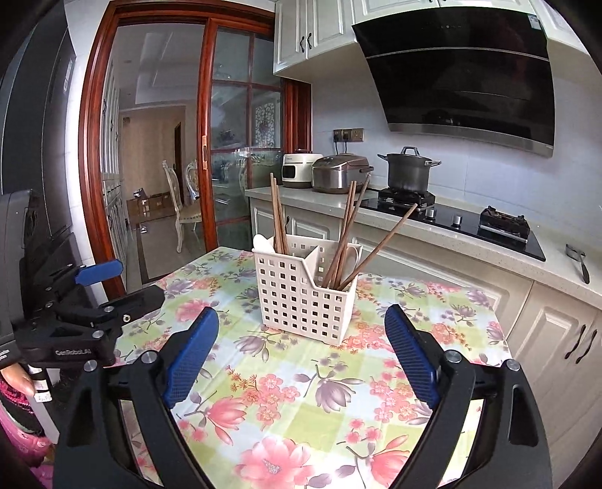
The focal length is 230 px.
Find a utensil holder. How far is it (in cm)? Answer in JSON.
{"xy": [295, 304], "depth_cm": 34.4}
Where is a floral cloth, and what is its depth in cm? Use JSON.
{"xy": [281, 410], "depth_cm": 23.9}
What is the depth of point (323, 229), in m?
1.019
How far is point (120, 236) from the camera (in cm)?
210.9
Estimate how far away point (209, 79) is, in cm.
110.5
